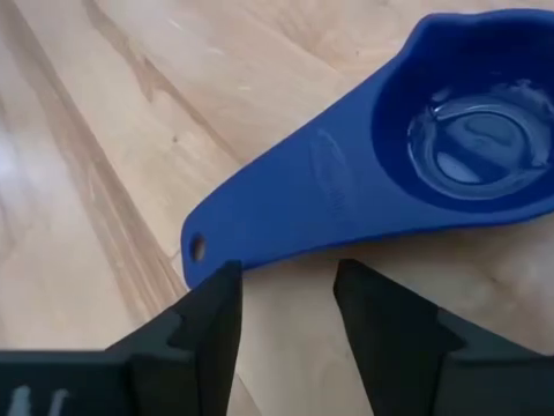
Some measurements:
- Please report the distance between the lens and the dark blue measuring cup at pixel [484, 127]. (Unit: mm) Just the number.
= 91
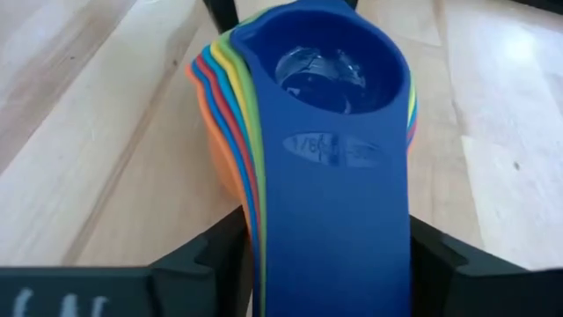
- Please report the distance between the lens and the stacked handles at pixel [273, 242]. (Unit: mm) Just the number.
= 66
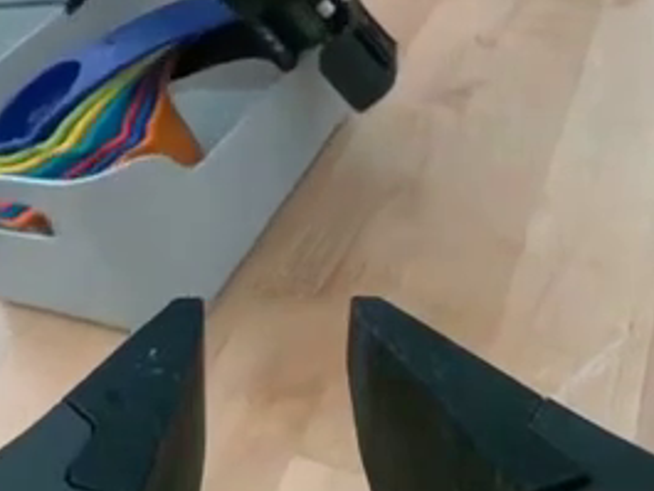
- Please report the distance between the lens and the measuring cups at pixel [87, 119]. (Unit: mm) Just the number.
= 300
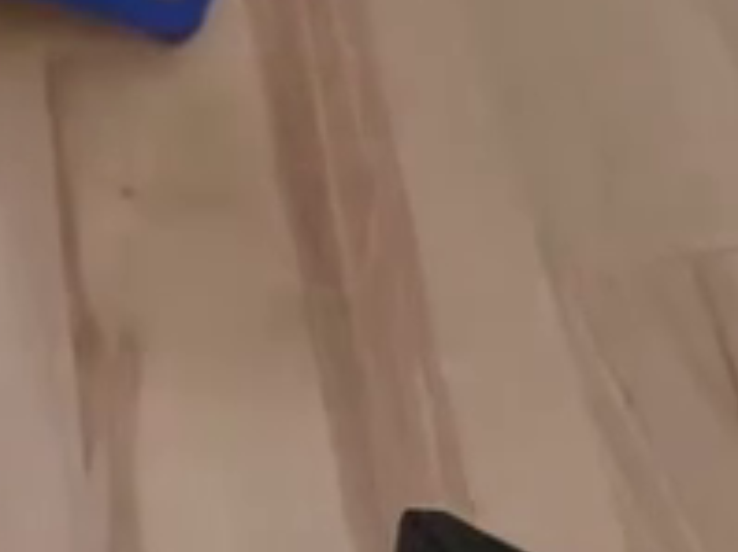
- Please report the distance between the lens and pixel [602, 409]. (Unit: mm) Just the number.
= 230
